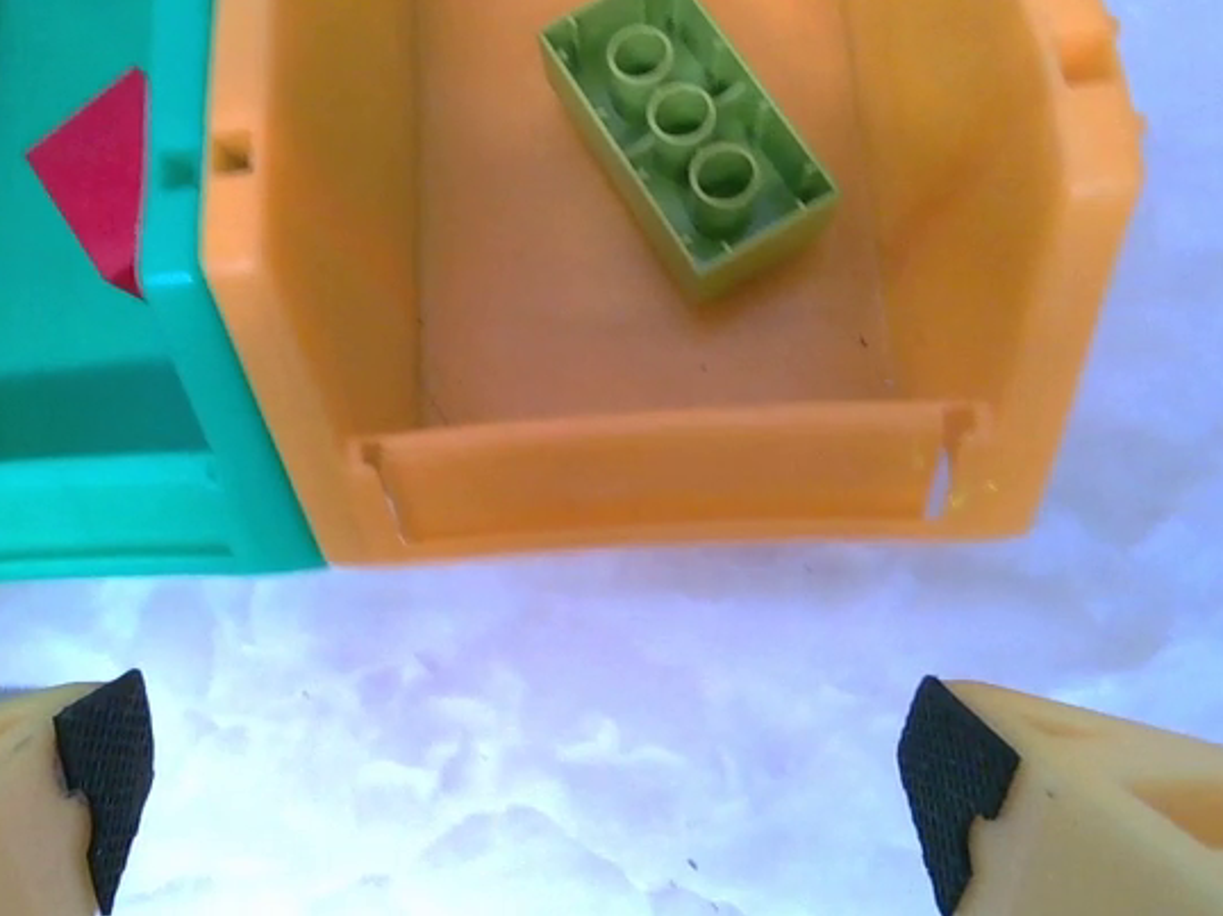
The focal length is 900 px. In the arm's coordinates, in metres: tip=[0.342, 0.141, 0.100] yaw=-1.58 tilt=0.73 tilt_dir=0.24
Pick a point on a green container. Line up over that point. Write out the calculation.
Green container: pixel (3, 419)
Spot straight below the gripper: (616, 675)
Gap right in the picture ≈ -0.145 m
Gap up in the picture ≈ 0.059 m
Picture right, in the arm's axes = (cos(yaw), sin(yaw)) = (cos(-1.58), sin(-1.58)) = (-0.009, -1.000)
Picture up, in the arm's axes = (-sin(yaw), cos(yaw)) = (1.000, -0.009)
Move = gap right * picture right + gap up * picture up = -0.145 * (-0.009, -1.000) + 0.059 * (1.000, -0.009) = (0.060, 0.144) m
Goal = tip + move = (0.342, 0.141) + (0.060, 0.144) = (0.402, 0.285) m
Distance to move = sqrt(0.060^2 + 0.144^2) = 0.156 m
Lined up to begin with (within 0.02 m)? 0.156 >= 0.02, so no
